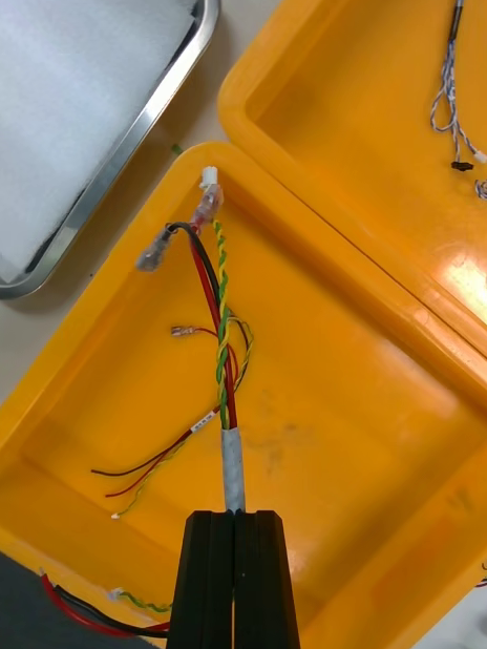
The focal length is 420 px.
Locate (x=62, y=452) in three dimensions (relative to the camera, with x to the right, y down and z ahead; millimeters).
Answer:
(-147, 104, 334)

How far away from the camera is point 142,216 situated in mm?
236

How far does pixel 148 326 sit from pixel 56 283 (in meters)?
0.076

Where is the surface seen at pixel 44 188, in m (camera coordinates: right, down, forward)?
(-0.140, -0.096, 0.287)

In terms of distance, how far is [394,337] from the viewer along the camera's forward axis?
322mm

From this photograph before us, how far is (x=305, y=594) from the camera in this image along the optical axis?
1.226 ft

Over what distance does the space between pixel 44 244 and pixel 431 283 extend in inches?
10.39

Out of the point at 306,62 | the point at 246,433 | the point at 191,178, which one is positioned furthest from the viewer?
the point at 246,433

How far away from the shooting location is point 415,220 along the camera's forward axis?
30.5cm

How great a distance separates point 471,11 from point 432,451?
322mm

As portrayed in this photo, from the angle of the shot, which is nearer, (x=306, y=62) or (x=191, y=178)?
(x=191, y=178)

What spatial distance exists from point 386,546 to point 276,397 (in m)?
0.171

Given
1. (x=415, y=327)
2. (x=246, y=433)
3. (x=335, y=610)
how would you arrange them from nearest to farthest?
(x=415, y=327) → (x=246, y=433) → (x=335, y=610)

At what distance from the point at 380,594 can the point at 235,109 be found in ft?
1.234

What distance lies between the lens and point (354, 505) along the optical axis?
1.161ft

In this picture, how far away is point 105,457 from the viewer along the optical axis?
33.6cm

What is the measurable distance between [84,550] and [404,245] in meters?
0.331

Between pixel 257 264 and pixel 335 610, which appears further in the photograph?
pixel 335 610

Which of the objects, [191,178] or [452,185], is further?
[452,185]

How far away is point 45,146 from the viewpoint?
0.281 meters

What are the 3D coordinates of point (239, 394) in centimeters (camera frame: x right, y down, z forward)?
(-0.3, 5.5, 32.8)

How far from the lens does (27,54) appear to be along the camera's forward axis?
269mm

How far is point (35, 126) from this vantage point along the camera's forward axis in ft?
0.913
